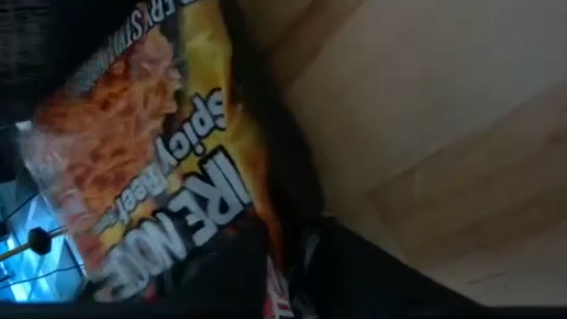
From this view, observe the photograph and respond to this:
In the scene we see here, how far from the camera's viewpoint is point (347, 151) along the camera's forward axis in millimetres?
112

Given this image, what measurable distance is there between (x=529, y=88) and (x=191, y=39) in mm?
85

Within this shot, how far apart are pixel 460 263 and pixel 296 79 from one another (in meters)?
0.07

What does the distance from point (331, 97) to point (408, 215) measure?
0.04m

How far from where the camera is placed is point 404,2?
0.299 ft

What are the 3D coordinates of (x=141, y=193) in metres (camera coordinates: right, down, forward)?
(-0.049, 0.012, 0.120)

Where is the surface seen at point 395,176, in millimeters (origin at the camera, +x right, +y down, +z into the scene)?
(32, 5, 105)

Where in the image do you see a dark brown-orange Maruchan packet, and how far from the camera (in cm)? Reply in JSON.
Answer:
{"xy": [146, 147], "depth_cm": 11.6}

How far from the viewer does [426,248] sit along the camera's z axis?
105mm

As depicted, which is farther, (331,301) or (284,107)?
(284,107)

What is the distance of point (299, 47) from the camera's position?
11.2 cm

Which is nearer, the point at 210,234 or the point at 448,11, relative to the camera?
the point at 448,11

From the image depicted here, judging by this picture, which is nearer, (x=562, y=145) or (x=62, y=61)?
(x=562, y=145)

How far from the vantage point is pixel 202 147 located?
4.14 inches

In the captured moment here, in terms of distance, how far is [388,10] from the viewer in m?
0.09

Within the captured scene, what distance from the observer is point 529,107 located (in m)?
0.08

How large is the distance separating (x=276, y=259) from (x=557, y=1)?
0.273ft

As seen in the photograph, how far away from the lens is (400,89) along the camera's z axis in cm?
9.8
